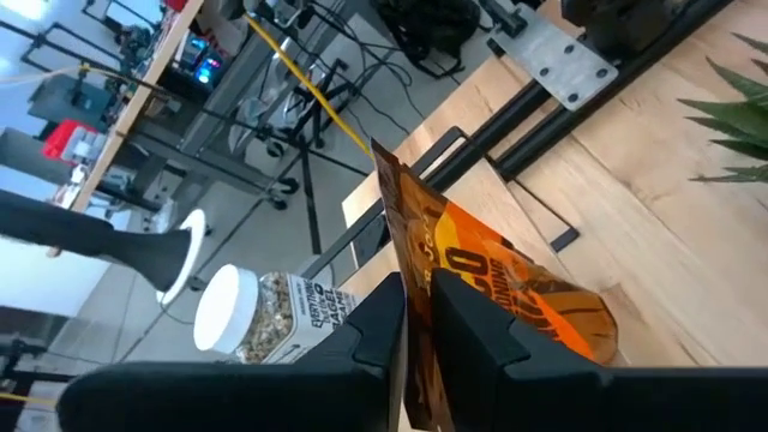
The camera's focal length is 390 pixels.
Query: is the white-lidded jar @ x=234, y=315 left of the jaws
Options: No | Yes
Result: Yes
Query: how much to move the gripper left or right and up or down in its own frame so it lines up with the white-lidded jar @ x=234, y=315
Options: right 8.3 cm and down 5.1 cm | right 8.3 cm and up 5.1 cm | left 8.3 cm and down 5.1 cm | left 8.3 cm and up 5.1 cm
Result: left 8.3 cm and down 5.1 cm
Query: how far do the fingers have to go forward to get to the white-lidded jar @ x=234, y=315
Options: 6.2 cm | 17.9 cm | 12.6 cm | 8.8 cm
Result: 6.2 cm
